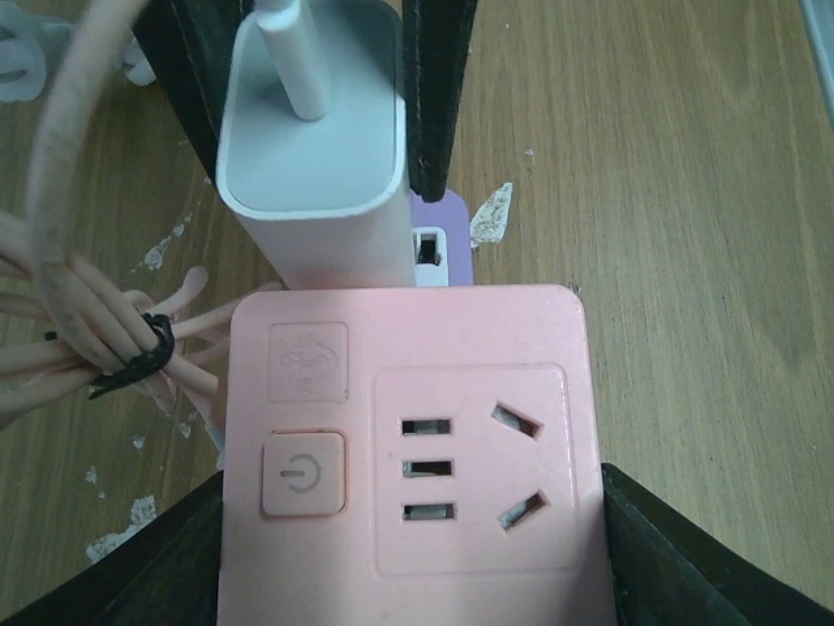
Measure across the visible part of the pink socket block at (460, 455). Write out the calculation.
Real span ≈ 5.8 cm
Edge pixels: (226, 455), (597, 455)
Span in the image = 597 - 226 = 371 px
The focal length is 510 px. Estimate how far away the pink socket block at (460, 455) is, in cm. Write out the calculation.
Distance = focal length · real span / span in the image = 510 · 5.8 / 371 = 8.0 cm
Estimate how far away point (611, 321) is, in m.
0.178
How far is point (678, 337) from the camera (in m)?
0.176
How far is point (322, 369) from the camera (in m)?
0.082
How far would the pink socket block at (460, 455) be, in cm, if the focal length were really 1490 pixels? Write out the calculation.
Distance = focal length · real span / span in the image = 1490 · 5.8 / 371 = 23.3 cm
